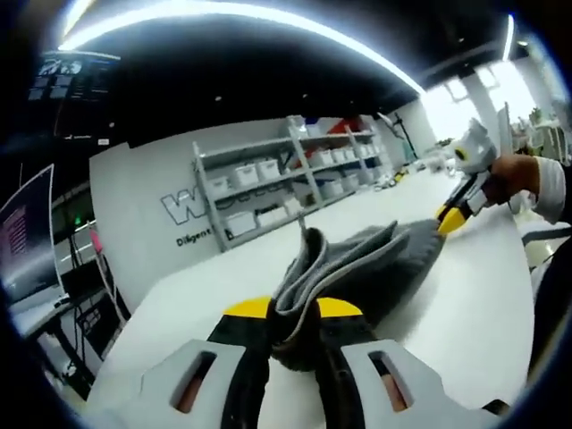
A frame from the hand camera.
The depth of the surface at (388, 103) is 15 feet.
Of the surface at (404, 296) and the surface at (263, 214), the shallower in depth is the surface at (404, 296).
From the look of it, the surface at (278, 144) is 9 feet from the camera.
The distance of the surface at (404, 296) from the surface at (214, 205) is about 7 feet.
The camera's distance to the surface at (287, 129) comes out to 10 feet.
From where the picture was taken, the surface at (214, 205) is about 7 feet away.
